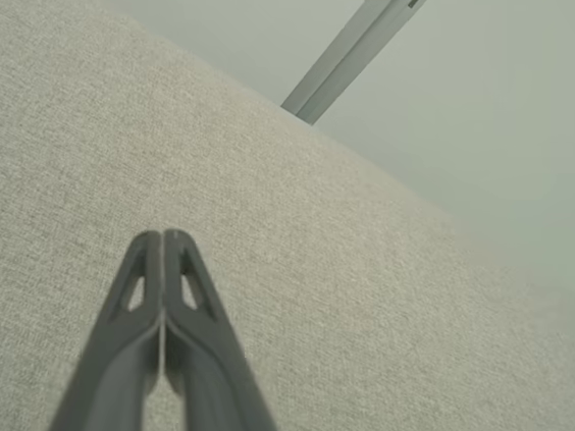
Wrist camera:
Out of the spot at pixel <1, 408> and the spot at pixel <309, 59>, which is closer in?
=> The spot at pixel <1, 408>
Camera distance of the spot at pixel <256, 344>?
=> 0.221 meters
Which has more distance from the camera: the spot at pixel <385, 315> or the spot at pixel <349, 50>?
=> The spot at pixel <349, 50>
